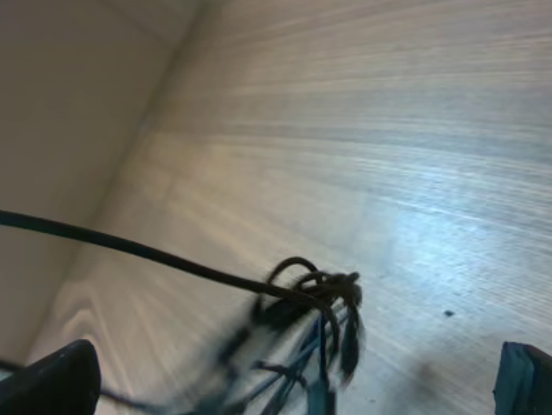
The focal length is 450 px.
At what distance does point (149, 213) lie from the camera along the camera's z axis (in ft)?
2.22

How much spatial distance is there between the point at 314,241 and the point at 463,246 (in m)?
0.14

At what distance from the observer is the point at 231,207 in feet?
1.66

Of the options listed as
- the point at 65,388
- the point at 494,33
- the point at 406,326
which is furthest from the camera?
the point at 494,33

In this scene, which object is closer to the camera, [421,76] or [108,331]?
[421,76]

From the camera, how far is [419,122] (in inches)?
13.65

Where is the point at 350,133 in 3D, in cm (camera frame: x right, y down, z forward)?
(6.8, -6.8, 40.3)

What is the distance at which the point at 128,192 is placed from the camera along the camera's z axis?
30.42 inches

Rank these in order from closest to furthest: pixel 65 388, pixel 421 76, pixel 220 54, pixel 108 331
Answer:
pixel 65 388 → pixel 421 76 → pixel 108 331 → pixel 220 54

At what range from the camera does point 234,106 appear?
0.60 meters

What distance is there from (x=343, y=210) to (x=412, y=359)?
137mm

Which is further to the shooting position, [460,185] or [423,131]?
[423,131]

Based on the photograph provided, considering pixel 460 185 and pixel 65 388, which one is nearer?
pixel 65 388

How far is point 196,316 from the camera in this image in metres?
0.48

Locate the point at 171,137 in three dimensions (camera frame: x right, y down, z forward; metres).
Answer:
(-0.165, -0.112, 0.720)

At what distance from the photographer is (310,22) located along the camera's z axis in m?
0.53

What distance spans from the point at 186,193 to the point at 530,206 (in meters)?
0.44

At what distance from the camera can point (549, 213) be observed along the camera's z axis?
247 mm

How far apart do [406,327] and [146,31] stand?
74.8 cm

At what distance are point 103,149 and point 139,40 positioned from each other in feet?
0.69

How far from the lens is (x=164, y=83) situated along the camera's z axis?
2.788 ft

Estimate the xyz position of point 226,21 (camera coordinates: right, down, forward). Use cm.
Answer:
(-8.0, -30.5, 73.3)

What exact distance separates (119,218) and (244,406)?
0.47 meters
